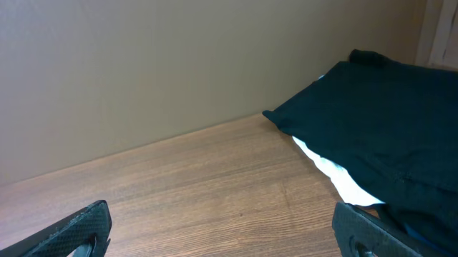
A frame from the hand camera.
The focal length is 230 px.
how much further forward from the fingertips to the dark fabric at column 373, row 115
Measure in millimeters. Approximately 291 mm.
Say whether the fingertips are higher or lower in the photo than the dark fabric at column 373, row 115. The fingertips are lower in the photo.
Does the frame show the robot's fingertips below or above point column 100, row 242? The robot's fingertips appear above point column 100, row 242 in the frame.
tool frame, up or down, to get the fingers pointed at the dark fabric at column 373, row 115 Move the gripper down.
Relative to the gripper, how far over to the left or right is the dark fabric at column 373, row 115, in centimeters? My estimate is 24.4 cm right.
